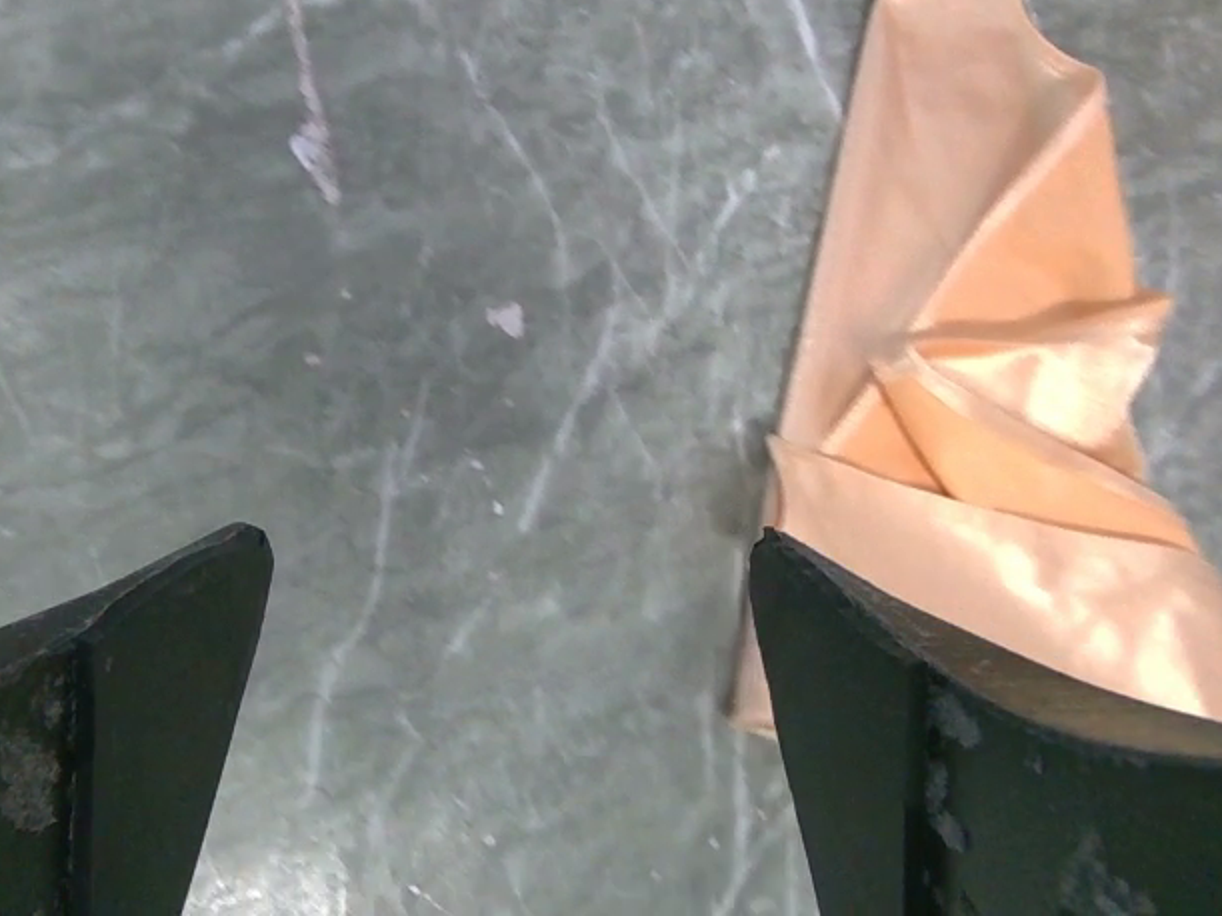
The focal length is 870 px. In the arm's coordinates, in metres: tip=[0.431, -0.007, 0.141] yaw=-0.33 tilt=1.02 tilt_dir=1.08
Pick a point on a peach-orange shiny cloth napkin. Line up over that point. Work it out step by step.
Peach-orange shiny cloth napkin: pixel (957, 457)
Where the gripper would land: (416, 540)
Error right in the picture ~ 0.186 m
Error up in the picture ~ 0.031 m
Picture right, in the arm's axes = (cos(yaw), sin(yaw)) = (cos(-0.33), sin(-0.33)) = (0.946, -0.324)
Picture up, in the arm's axes = (-sin(yaw), cos(yaw)) = (0.324, 0.946)
Move = error right * picture right + error up * picture up = 0.186 * (0.946, -0.324) + 0.031 * (0.324, 0.946) = (0.186, -0.031) m
Goal = tip + move = (0.431, -0.007) + (0.186, -0.031) = (0.617, -0.038) m
Distance to move = sqrt(0.186**2 + (-0.031)**2) = 0.189 m
Lined up already (within 0.02 m)? 0.189 >= 0.02, so no
